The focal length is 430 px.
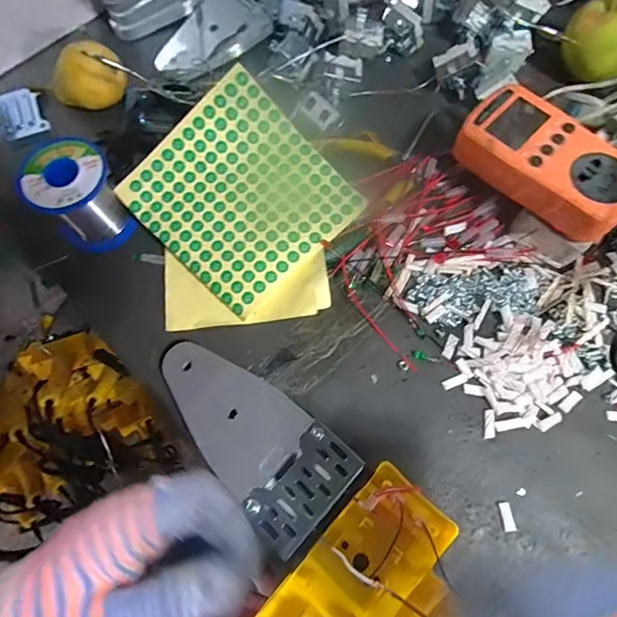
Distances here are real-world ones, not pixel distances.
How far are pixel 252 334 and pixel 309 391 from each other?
63 mm

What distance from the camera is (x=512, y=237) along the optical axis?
35.6 cm

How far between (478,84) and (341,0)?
15.4 centimetres

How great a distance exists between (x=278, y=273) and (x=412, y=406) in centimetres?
14.2

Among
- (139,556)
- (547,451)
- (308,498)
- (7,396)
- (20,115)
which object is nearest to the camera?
(139,556)

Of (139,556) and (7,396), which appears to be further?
(7,396)

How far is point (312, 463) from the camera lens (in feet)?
0.926

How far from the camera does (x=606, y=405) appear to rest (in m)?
0.313

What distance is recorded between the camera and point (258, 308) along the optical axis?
33.0cm

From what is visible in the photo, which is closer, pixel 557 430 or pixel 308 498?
pixel 308 498

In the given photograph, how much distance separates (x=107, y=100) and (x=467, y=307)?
14.66 inches

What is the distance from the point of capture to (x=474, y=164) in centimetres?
33.2

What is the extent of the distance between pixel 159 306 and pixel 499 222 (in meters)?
0.290

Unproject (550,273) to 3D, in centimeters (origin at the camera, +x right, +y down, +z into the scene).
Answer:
(19.4, -2.8, 34.4)

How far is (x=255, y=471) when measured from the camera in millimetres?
286

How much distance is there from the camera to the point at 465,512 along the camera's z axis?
0.955ft

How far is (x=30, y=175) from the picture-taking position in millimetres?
319

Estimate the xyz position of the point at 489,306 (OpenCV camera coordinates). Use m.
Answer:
(0.143, -0.002, 0.339)

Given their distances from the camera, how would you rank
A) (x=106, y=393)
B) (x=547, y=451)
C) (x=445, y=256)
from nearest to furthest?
(x=547, y=451) < (x=445, y=256) < (x=106, y=393)

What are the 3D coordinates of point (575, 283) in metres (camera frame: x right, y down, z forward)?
(0.213, -0.020, 0.343)

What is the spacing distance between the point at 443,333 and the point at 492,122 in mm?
162

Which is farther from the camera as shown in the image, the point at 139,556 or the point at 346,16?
the point at 346,16

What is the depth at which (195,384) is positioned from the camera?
0.315 m
